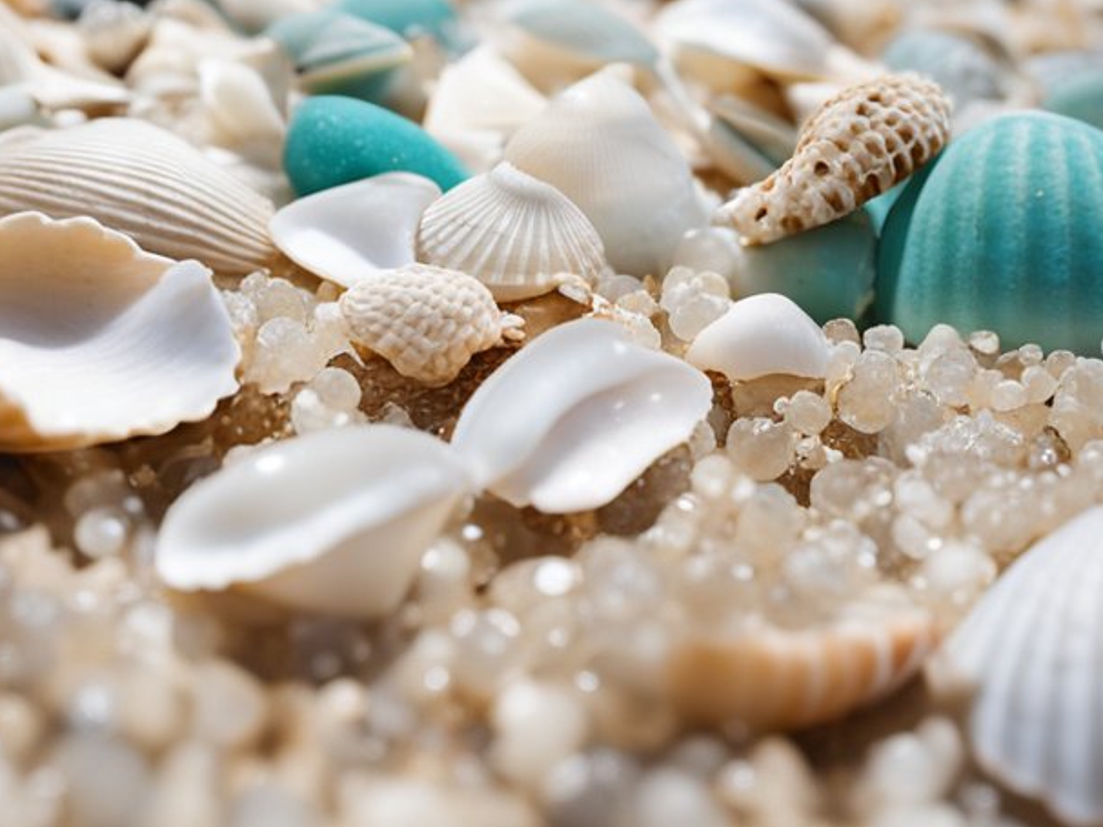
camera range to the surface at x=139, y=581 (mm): 161
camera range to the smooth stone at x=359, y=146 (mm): 230
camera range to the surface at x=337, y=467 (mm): 160
